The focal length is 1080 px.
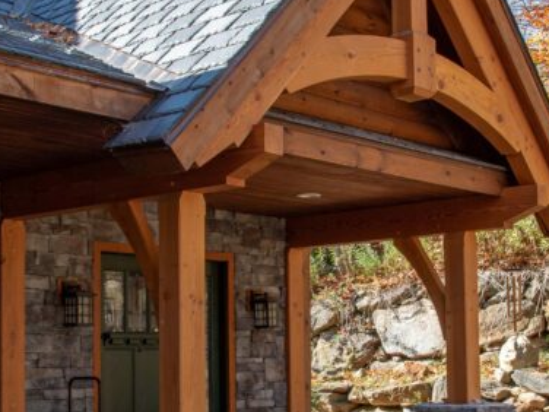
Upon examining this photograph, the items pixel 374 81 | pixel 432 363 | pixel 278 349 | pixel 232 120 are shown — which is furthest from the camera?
pixel 432 363

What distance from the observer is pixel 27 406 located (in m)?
7.83

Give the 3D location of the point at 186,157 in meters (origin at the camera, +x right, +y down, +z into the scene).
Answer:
(-0.45, -0.25, 5.53)

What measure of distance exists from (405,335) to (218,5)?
9018 mm

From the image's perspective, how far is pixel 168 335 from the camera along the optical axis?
6110 millimetres

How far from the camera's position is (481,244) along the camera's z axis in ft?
49.8

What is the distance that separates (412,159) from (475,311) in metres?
1.90

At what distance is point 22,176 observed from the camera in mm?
7425

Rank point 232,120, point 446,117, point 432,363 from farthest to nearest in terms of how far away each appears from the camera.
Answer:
point 432,363, point 446,117, point 232,120

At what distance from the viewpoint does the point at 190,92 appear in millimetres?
5755

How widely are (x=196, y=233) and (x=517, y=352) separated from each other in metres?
8.57

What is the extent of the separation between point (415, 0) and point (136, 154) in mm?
2429

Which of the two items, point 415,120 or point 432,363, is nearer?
point 415,120

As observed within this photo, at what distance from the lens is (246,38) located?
593 centimetres

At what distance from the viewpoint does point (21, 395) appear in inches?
303

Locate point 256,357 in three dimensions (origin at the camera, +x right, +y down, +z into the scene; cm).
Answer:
(-17, 139, 990)

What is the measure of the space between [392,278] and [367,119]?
8.20 m

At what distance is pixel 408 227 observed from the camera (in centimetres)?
897

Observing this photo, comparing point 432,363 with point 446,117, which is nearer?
point 446,117

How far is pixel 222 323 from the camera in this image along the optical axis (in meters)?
9.73

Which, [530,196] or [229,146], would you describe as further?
[530,196]

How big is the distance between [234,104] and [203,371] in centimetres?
158

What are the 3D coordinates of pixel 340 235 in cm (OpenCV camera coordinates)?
(59, 27, 960)
